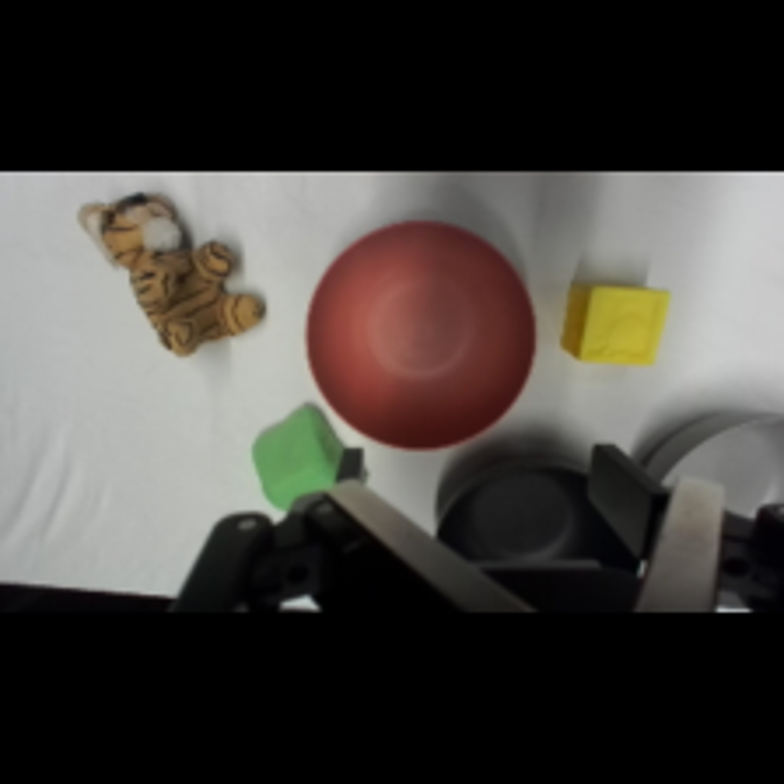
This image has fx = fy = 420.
Measuring how far the tiger is from the cube at pixel 617,323, with the tape's end hooked on the tiger, which way does the tape run across the photo: left or right?
A) right
B) left
Answer: A)
To separate the tiger from the cube at pixel 617,323 by inserting the gripper between them, on which side of the cube at pixel 617,323 does it enter in the image, left or right?
A) left
B) right
Answer: A)
